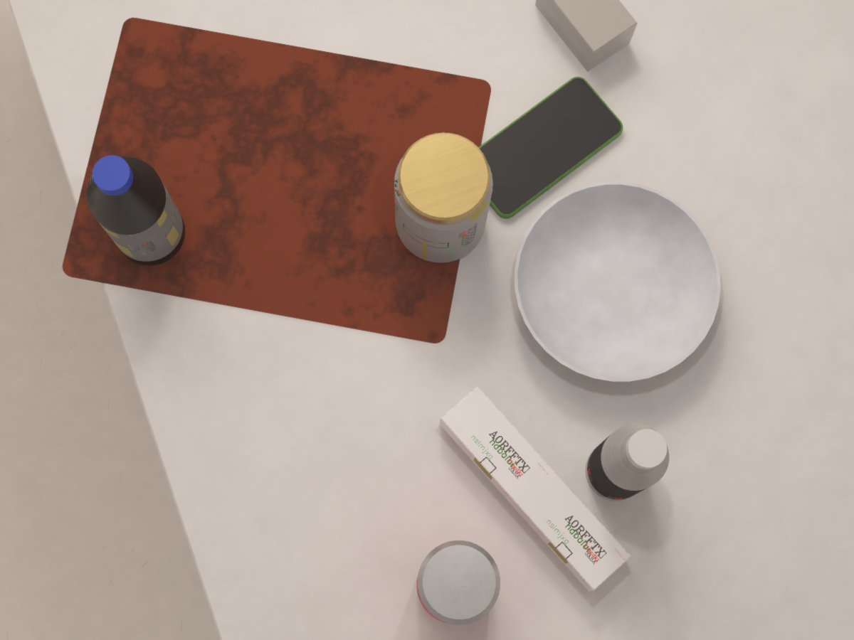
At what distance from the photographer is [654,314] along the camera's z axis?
1.235m

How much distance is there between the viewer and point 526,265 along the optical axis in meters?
1.216

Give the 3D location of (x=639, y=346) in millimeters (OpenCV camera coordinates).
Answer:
(193, 24, 1223)

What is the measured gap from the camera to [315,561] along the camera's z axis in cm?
118.8

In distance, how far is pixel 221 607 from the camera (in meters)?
1.178

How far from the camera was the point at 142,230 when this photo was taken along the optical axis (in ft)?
3.739

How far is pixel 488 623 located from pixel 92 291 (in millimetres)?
1044

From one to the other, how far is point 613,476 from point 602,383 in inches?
6.10

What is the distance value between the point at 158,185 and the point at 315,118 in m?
0.204

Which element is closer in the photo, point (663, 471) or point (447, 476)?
point (663, 471)

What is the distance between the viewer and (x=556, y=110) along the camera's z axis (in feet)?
4.172

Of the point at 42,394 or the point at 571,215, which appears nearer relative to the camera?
the point at 571,215

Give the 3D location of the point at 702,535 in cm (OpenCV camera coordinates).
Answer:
(24.5, 19.2, 119.7)

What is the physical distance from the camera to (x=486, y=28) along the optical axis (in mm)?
1299

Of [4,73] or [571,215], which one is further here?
[4,73]

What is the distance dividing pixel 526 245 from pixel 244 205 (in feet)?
0.875

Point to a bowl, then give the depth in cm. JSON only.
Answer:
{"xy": [617, 281], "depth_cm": 124.2}

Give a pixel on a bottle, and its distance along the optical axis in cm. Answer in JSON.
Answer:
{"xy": [627, 462], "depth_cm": 106.3}

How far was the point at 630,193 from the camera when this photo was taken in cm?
122.7
